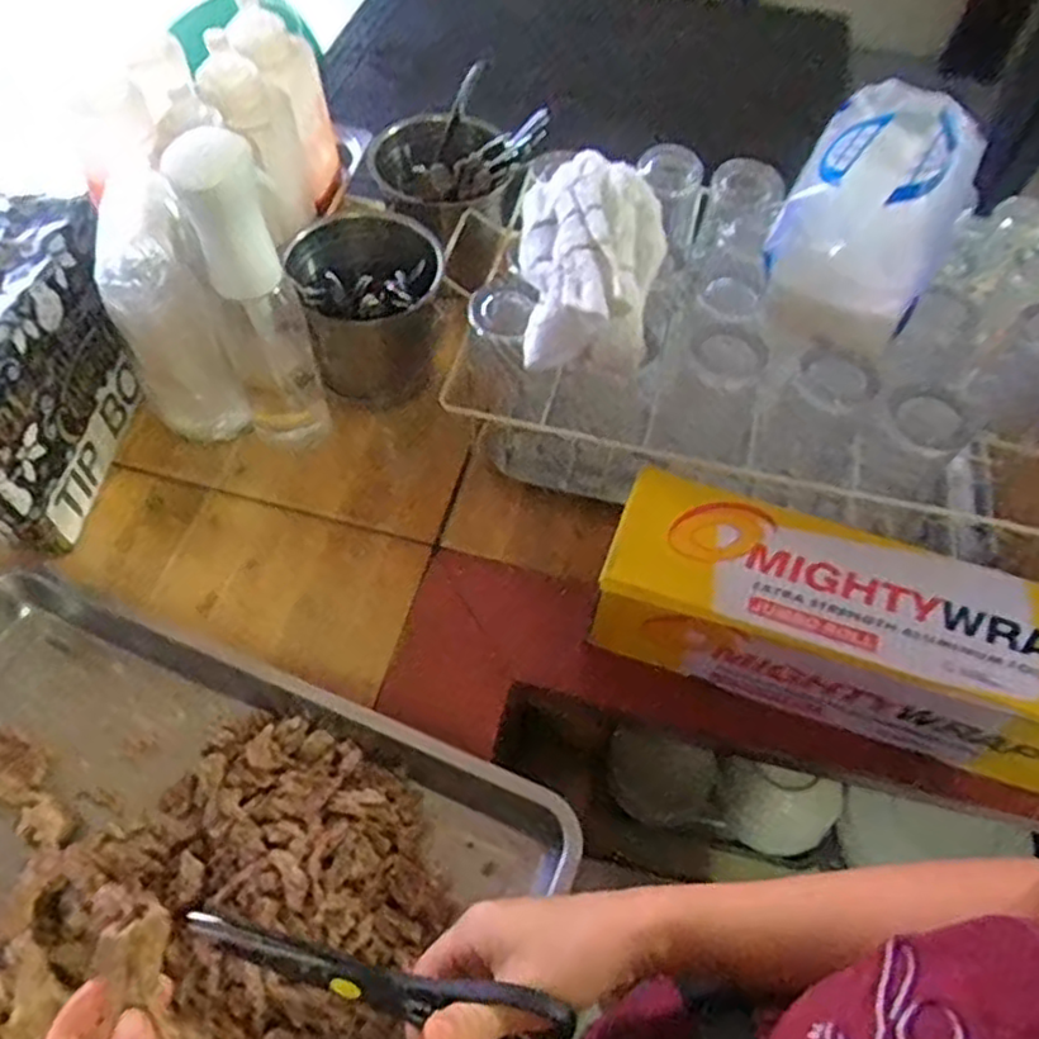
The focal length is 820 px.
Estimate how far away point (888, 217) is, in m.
0.600
